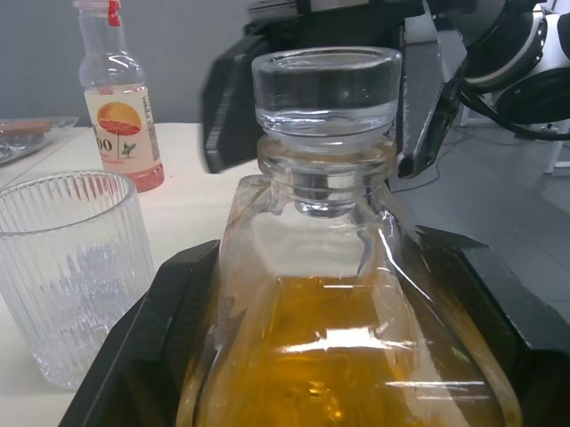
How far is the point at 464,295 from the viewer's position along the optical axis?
0.224 feet

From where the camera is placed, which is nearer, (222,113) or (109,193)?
(222,113)

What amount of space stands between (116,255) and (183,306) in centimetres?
10.7

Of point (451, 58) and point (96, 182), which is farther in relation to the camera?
point (96, 182)

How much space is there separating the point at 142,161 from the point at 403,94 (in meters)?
0.345

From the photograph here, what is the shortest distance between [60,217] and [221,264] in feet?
0.468

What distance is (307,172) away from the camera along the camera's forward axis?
0.077m

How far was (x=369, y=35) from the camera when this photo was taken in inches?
4.37

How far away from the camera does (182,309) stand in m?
0.065

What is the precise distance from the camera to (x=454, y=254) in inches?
2.84

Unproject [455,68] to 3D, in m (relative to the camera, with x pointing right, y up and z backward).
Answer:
(0.045, 0.038, -0.091)

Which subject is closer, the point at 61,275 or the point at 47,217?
the point at 61,275

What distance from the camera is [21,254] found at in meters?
0.135

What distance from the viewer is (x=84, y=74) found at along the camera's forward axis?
338 millimetres

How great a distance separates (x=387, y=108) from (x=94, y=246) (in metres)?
0.130

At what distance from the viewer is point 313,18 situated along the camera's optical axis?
12.0 cm

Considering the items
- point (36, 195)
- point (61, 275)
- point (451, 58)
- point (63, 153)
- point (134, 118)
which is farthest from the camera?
point (63, 153)

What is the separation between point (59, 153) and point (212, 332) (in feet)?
1.743

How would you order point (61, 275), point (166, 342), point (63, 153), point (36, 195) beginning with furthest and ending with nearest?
point (63, 153) → point (36, 195) → point (61, 275) → point (166, 342)

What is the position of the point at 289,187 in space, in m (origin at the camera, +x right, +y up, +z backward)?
(0.001, 0.006, -0.083)

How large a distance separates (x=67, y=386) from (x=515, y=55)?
329mm

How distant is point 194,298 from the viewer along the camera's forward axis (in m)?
0.069

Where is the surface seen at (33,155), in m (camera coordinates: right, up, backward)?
(-0.348, 0.079, -0.482)
